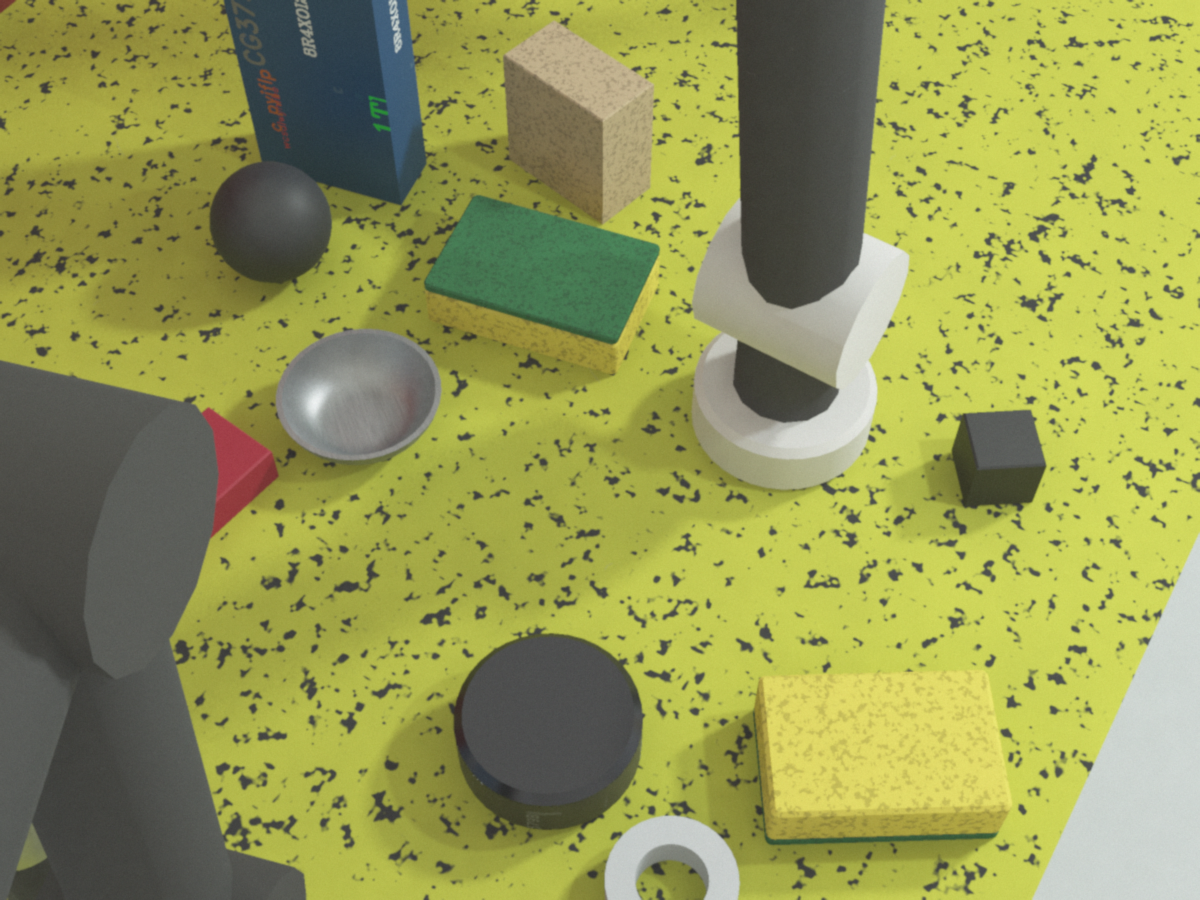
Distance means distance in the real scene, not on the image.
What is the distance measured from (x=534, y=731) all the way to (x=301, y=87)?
397 mm

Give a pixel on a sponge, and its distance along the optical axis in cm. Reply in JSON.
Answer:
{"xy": [543, 283], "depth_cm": 86.9}

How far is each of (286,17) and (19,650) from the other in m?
0.60

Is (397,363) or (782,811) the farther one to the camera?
(397,363)

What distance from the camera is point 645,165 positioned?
934mm

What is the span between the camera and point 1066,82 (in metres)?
1.01

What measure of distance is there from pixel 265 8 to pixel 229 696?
0.36 meters

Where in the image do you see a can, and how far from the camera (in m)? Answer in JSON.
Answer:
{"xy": [548, 731], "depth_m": 0.715}

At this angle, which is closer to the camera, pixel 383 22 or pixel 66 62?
pixel 383 22

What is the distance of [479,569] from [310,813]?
0.15 metres

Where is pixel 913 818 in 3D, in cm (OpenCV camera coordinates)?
(13.6, 16.0, 69.9)

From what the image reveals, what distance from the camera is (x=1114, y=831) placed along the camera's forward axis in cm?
138.8

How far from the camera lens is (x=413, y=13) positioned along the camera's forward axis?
1.04 m

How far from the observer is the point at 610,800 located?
2.361ft

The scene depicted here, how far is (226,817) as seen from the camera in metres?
0.73

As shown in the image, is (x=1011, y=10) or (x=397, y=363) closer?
(x=397, y=363)

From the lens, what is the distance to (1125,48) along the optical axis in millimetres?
1026

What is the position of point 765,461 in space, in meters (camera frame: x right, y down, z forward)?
(0.083, 0.006, 0.809)

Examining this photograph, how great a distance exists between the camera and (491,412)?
33.84 inches
